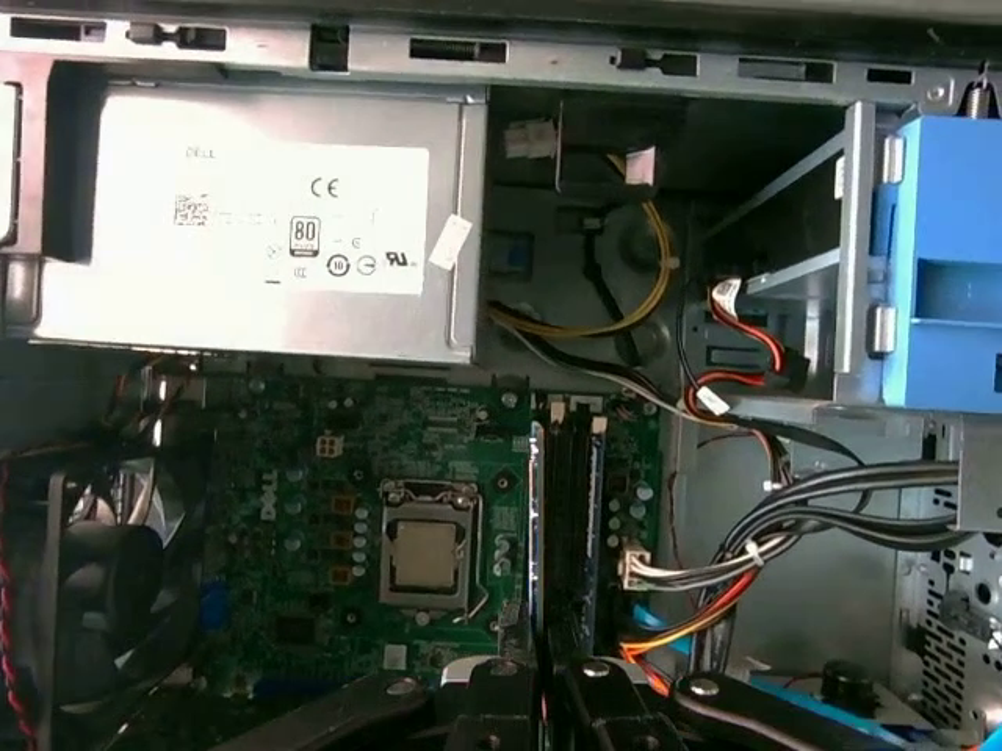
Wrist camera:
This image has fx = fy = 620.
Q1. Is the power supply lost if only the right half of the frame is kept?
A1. yes

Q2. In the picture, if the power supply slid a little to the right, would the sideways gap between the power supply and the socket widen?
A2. no

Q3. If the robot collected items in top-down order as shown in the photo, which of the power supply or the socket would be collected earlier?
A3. the power supply

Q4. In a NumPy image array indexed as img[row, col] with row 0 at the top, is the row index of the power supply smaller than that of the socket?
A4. yes

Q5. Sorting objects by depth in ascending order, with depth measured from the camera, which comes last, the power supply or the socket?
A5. the socket

